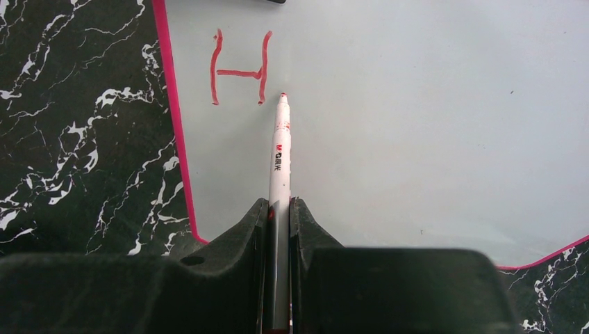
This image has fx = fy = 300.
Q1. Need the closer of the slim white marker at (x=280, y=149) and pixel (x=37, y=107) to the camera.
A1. slim white marker at (x=280, y=149)

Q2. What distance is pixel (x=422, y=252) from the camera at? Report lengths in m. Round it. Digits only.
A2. 0.03

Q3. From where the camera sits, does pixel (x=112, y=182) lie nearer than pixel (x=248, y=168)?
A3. Nope.

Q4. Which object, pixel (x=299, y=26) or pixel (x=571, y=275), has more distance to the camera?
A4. pixel (x=571, y=275)

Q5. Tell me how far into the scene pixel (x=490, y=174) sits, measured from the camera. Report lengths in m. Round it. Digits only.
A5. 0.24

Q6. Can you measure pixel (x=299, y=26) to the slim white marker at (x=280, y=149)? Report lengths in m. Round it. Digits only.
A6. 0.06

